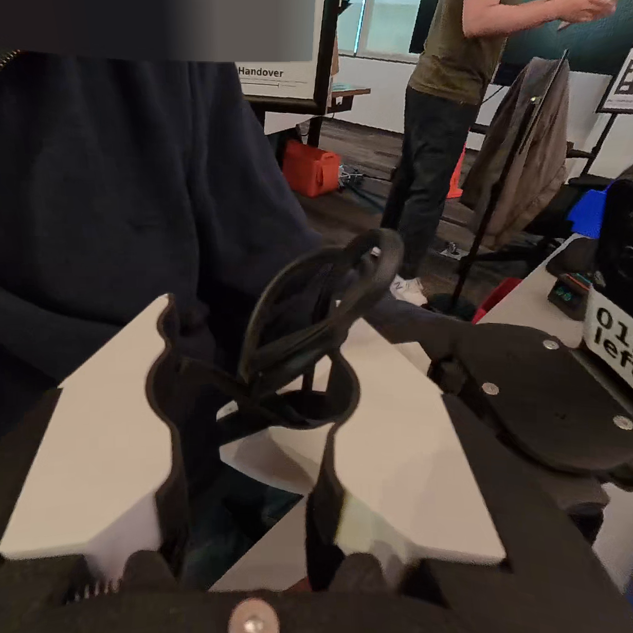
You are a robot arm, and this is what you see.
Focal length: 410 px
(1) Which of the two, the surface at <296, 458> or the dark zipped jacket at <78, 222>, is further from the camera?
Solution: the dark zipped jacket at <78, 222>
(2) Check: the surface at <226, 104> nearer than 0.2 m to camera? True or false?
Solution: false
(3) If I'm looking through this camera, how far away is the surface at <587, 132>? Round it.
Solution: 399 cm
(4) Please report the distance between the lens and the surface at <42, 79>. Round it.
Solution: 21 cm
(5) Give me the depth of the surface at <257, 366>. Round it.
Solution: 12 cm
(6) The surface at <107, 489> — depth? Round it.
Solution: 6 cm
